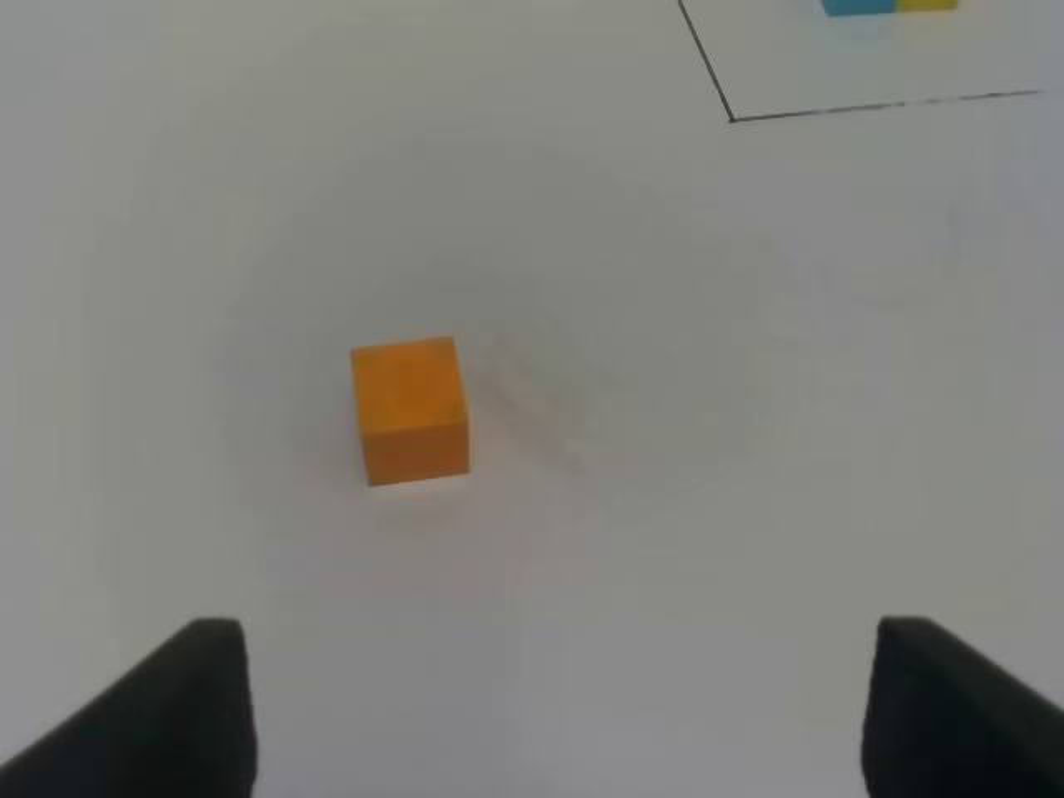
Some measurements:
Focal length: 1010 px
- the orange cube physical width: 38 millimetres
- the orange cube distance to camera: 360 millimetres
